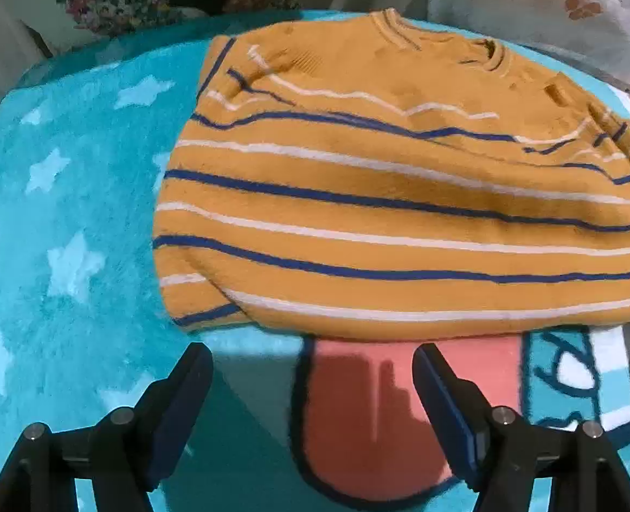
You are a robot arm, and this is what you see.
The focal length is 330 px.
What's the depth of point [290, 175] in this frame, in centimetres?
16.5
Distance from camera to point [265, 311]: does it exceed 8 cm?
yes
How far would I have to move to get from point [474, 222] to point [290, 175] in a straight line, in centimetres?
10.0
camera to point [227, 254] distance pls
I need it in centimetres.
15.2
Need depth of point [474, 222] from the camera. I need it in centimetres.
16.4
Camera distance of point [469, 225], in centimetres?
16.4
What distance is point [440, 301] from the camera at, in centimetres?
15.2
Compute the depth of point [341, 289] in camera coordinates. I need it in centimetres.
15.3
